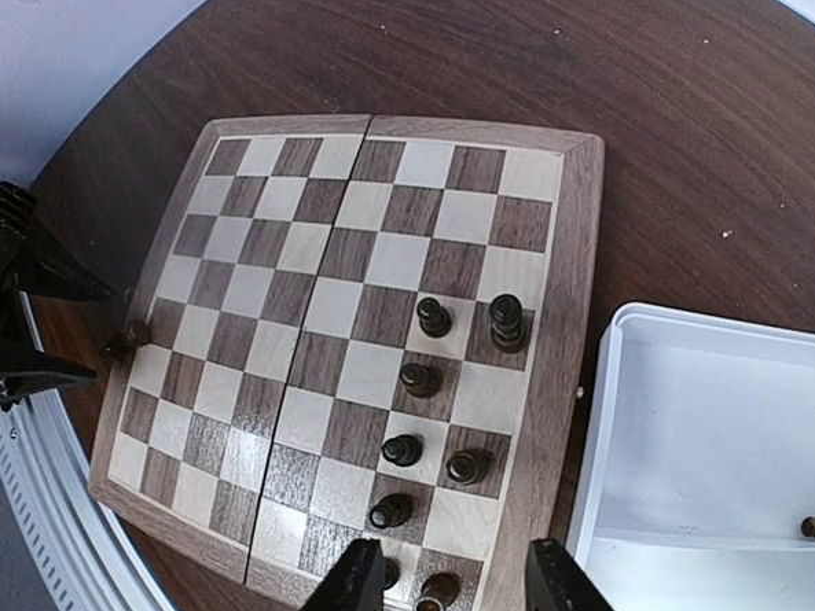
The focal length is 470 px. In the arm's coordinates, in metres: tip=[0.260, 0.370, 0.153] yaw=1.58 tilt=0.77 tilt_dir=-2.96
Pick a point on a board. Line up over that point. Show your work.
Board: pixel (307, 235)
Where the gripper would land: (498, 512)
Gap right in the picture ≈ -0.102 m
Gap up in the picture ≈ 0.149 m
Picture right, in the arm's axes = (cos(yaw), sin(yaw)) = (cos(1.58), sin(1.58)) = (-0.009, 1.000)
Picture up, in the arm's axes = (-sin(yaw), cos(yaw)) = (-1.000, -0.009)
Move = gap right × picture right + gap up × picture up = -0.102 × (-0.009, 1.000) + 0.149 × (-1.000, -0.009) = (-0.148, -0.103) m
Target = tip + move = (0.260, 0.370) + (-0.148, -0.103) = (0.112, 0.267) m
Length of the move = √((-0.148)² + (-0.103)²) = 0.180 m
Lined up before moving (within 0.02 m)? 0.180 ≥ 0.02, so no
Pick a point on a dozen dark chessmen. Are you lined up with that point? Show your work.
Dozen dark chessmen: pixel (469, 467)
Where the gripper would land: (498, 512)
Gap right in the picture ≈ -0.011 m
Gap up in the picture ≈ 0.022 m
Picture right, in the arm's axes = (cos(yaw), sin(yaw)) = (cos(1.58), sin(1.58)) = (-0.009, 1.000)
Picture up, in the arm's axes = (-sin(yaw), cos(yaw)) = (-1.000, -0.009)
Move = gap right × picture right + gap up × picture up = -0.011 × (-0.009, 1.000) + 0.022 × (-1.000, -0.009) = (-0.022, -0.011) m
Target = tip + move = (0.260, 0.370) + (-0.022, -0.011) = (0.238, 0.359) m
Length of the move = √((-0.022)² + (-0.011)²) = 0.025 m
Lined up (within 0.02 m)? 0.025 ≥ 0.02, so no
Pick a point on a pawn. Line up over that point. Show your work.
Pawn: pixel (434, 320)
Where the gripper would land: (498, 512)
Gap right in the picture ≈ -0.024 m
Gap up in the picture ≈ 0.087 m
Picture right, in the arm's axes = (cos(yaw), sin(yaw)) = (cos(1.58), sin(1.58)) = (-0.009, 1.000)
Picture up, in the arm's axes = (-sin(yaw), cos(yaw)) = (-1.000, -0.009)
Move = gap right × picture right + gap up × picture up = -0.024 × (-0.009, 1.000) + 0.087 × (-1.000, -0.009) = (-0.087, -0.025) m
Target = tip + move = (0.260, 0.370) + (-0.087, -0.025) = (0.173, 0.345) m
Length of the move = √((-0.087)² + (-0.025)²) = 0.091 m
Lined up before moving (within 0.02 m)? 0.091 ≥ 0.02, so no
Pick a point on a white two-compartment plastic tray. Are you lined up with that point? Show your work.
White two-compartment plastic tray: pixel (734, 430)
Where the gripper would land: (498, 512)
Gap right in the picture ≈ 0.126 m
Gap up in the picture ≈ 0.030 m
Picture right, in the arm's axes = (cos(yaw), sin(yaw)) = (cos(1.58), sin(1.58)) = (-0.009, 1.000)
Picture up, in the arm's axes = (-sin(yaw), cos(yaw)) = (-1.000, -0.009)
Move = gap right × picture right + gap up × picture up = 0.126 × (-0.009, 1.000) + 0.030 × (-1.000, -0.009) = (-0.031, 0.126) m
Target = tip + move = (0.260, 0.370) + (-0.031, 0.126) = (0.229, 0.496) m
Length of the move = √((-0.031)² + 0.126²) = 0.130 m
Lined up (within 0.02 m)? 0.130 ≥ 0.02, so no
